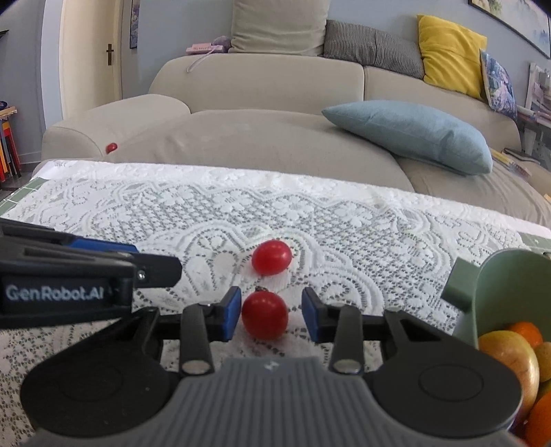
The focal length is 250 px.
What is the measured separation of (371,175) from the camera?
0.451 m

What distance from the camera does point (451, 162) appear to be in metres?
0.480

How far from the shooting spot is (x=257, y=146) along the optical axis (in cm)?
51.0

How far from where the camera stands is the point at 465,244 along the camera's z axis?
26.7 centimetres

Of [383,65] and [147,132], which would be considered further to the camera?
[383,65]

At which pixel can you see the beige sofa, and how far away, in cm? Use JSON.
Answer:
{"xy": [258, 86], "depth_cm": 98.0}

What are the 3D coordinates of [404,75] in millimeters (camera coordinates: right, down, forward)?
(600, -710, 906)

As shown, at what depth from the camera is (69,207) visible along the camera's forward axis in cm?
29.0

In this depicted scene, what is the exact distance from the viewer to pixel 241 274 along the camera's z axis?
212 mm

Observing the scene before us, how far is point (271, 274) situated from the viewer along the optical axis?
20.6cm

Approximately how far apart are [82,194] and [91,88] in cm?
248.2

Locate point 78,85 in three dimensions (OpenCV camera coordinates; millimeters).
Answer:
(-1790, -1356, 1583)

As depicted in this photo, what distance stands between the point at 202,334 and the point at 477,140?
68.0 cm

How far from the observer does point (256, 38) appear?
3.078 ft

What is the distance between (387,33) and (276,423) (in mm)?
1413

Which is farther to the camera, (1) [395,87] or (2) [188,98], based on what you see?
(2) [188,98]

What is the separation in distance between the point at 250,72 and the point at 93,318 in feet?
3.797
